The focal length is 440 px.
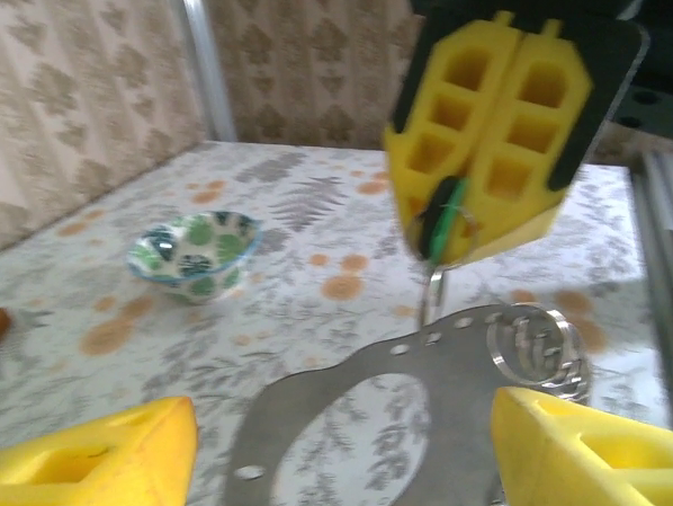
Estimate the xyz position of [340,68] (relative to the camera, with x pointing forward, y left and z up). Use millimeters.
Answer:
(721, -7, 304)

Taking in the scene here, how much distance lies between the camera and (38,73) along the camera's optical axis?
57.8 cm

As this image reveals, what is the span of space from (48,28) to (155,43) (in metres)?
0.183

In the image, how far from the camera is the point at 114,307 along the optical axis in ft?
1.415

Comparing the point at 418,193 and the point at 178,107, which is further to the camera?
the point at 178,107

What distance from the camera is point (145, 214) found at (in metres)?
0.603

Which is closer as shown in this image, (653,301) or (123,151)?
(653,301)

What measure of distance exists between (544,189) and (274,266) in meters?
0.374

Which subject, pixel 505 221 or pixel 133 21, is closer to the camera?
pixel 505 221

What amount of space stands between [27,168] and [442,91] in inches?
25.44

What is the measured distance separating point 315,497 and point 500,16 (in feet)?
0.837

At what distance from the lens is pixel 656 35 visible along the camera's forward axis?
11.6 cm

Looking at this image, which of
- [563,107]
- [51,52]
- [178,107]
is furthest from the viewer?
[178,107]

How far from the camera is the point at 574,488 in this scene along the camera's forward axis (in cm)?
6.3

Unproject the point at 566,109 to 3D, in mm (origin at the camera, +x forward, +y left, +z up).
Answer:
(105, -55, 34)

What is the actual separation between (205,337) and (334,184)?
0.315 metres

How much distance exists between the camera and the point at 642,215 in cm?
47.4

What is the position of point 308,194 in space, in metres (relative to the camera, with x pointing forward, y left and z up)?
(0.602, 0.038, 0.080)

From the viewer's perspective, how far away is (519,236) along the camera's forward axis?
0.381ft

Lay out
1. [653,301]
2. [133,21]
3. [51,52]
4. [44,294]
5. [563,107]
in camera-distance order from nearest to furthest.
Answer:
[563,107] < [653,301] < [44,294] < [51,52] < [133,21]

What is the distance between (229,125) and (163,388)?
65.7cm

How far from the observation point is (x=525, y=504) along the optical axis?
7.9 centimetres

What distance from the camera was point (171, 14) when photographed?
756 millimetres
